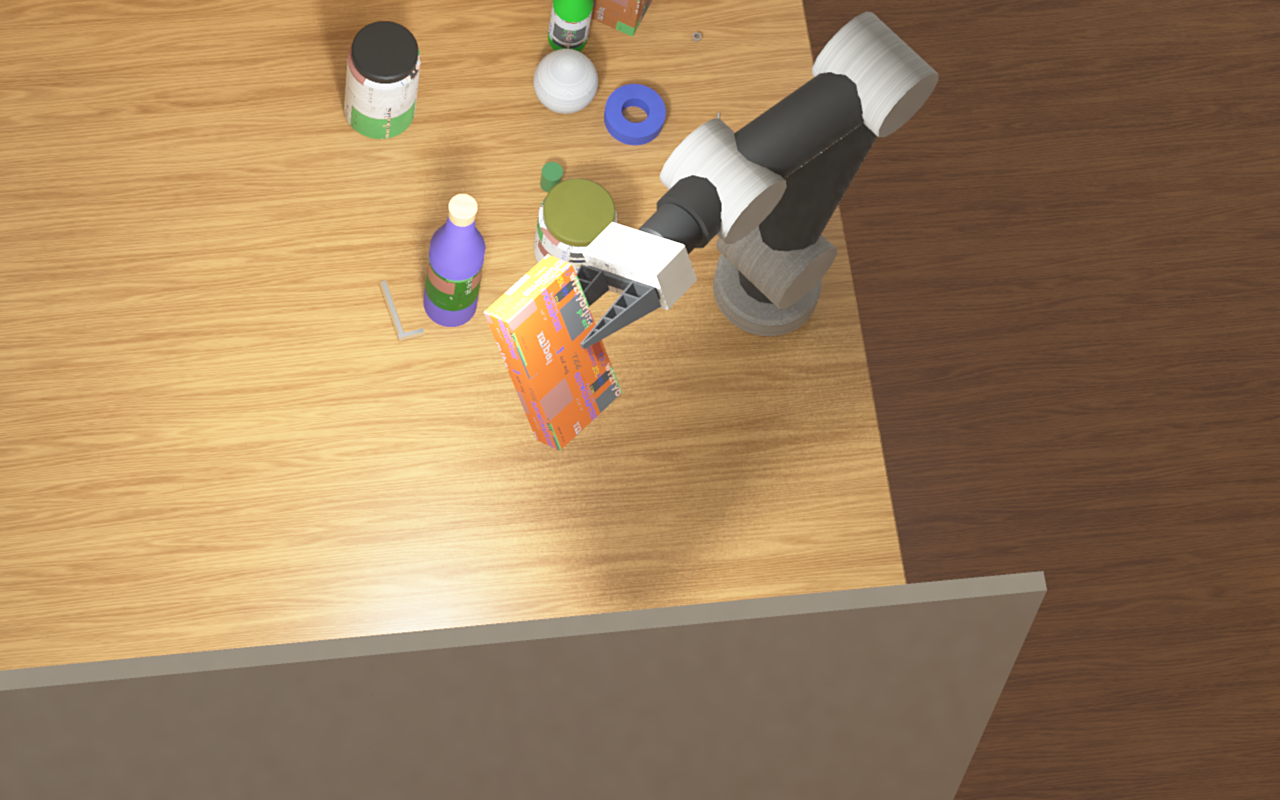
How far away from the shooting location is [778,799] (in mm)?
4915

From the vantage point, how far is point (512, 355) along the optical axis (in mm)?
4731

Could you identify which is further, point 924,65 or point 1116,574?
point 1116,574

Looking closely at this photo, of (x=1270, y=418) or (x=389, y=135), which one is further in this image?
(x=1270, y=418)

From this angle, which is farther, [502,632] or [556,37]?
[556,37]

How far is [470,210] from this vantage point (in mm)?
4970

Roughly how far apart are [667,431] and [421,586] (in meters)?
0.33

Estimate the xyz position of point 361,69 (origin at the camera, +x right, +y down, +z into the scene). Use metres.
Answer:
(-0.306, -0.364, 5.135)

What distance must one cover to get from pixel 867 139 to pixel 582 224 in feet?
1.18

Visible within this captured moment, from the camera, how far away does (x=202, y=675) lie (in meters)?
4.37

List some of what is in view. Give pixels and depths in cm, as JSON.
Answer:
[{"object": "hex key", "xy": [395, 315], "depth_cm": 515.8}, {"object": "ball", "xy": [565, 81], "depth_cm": 523.5}]

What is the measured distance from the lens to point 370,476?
508.1cm

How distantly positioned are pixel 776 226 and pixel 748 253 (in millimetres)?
52

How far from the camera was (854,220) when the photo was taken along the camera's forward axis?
608.5 cm

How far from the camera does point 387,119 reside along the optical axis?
205.17 inches

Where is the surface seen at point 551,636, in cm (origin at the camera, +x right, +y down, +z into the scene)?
(-8.4, 22.3, 440.7)

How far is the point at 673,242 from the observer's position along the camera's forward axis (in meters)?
4.81

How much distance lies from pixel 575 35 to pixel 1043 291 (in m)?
1.02
